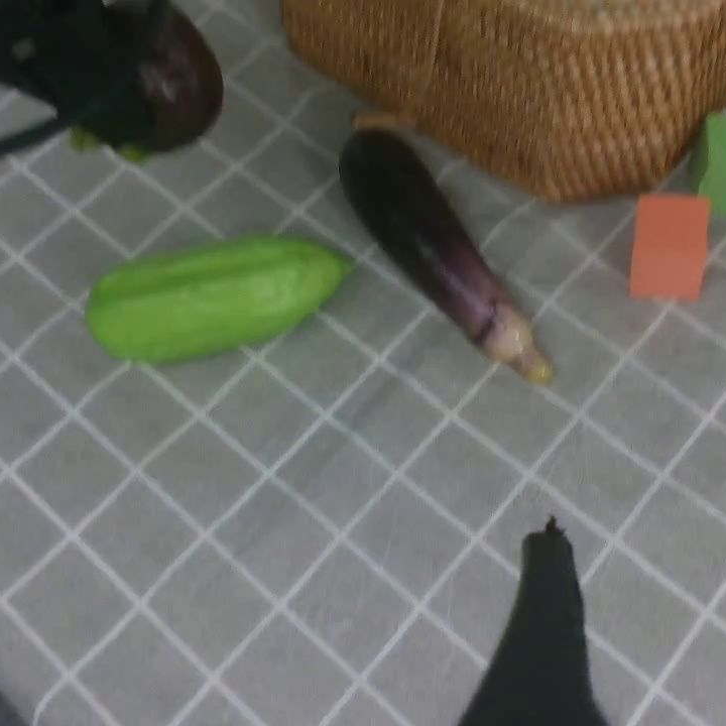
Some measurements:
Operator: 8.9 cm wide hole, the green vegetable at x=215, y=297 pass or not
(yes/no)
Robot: Yes.
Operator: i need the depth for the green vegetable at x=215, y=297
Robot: Roughly 43.2 cm.
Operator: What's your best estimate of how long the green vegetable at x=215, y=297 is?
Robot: Roughly 13.0 cm.
